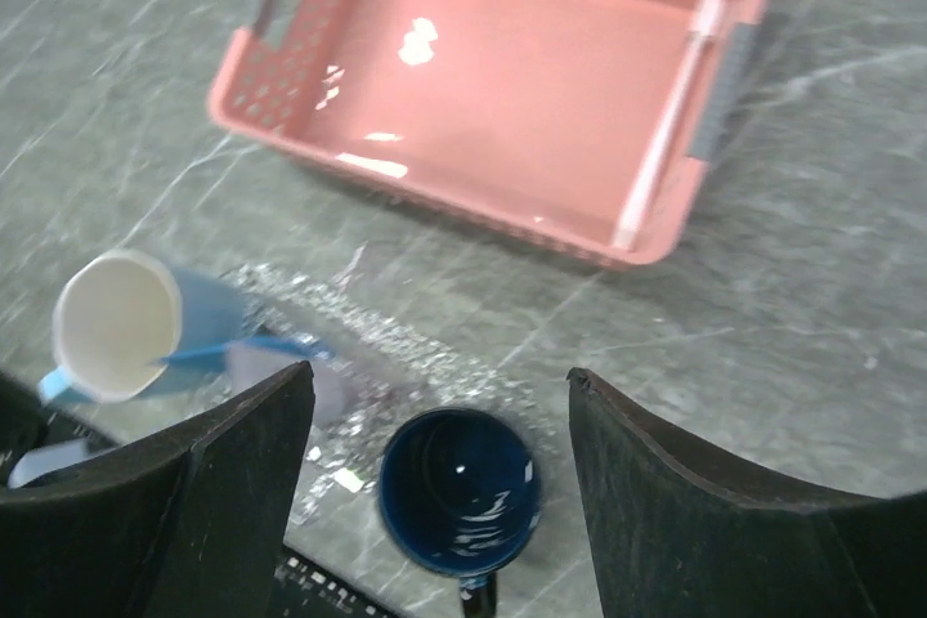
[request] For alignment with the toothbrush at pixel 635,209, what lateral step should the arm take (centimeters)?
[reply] Right by 12.3 cm.
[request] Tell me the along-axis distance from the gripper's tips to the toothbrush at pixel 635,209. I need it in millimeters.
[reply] About 208 mm.
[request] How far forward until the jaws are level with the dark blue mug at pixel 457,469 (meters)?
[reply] About 0.075 m.
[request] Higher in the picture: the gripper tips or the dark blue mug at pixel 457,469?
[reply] The gripper tips.
